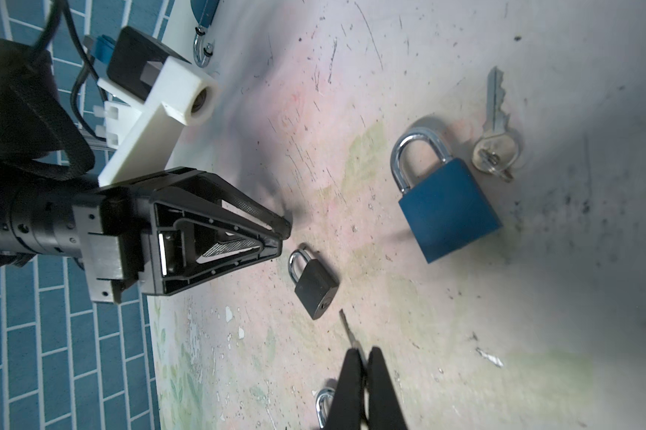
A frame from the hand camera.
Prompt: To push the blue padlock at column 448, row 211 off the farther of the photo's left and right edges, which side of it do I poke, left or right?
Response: Right.

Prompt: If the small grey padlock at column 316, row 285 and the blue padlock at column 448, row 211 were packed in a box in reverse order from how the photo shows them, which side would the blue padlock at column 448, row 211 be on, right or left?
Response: Left.

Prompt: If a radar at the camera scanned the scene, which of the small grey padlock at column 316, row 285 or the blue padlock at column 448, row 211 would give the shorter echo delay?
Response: The blue padlock.

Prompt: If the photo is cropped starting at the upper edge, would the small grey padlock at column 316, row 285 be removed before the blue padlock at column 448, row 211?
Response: No.

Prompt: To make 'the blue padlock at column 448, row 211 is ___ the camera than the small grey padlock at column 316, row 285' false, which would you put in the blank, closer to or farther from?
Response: Farther from.

